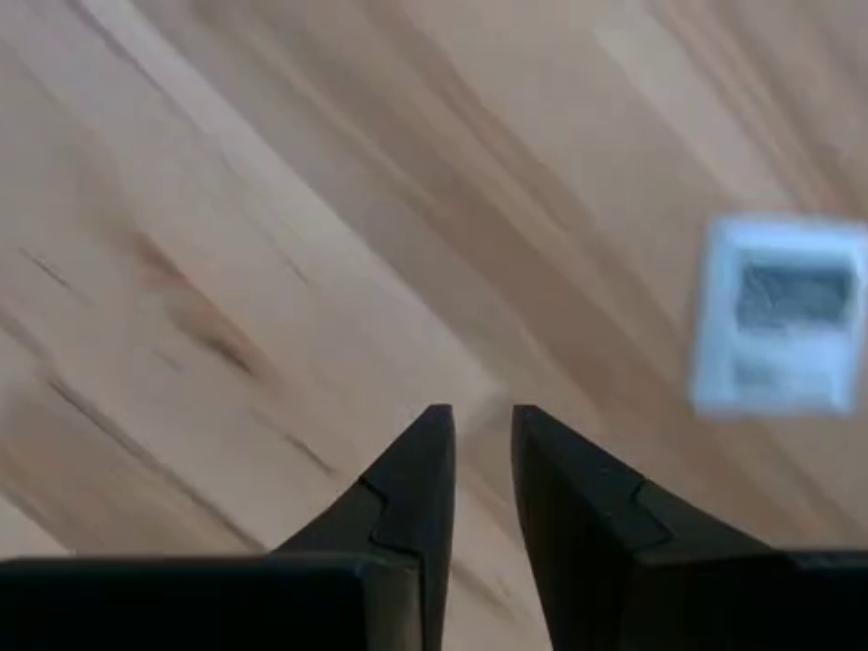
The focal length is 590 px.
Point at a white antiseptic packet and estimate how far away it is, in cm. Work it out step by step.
Position in the image: (791, 270)
Edges: (773, 415), (795, 215)
Size in pixels = √((795 − 773)² + (415 − 215)²) = 201 px
Physical size ≈ 6.2 cm
Depth = focal length × physical size / size in pixels = 590 × 6.2 / 201 = 18.2 cm
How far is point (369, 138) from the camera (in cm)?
16.9
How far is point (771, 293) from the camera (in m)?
0.18
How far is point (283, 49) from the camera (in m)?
0.17
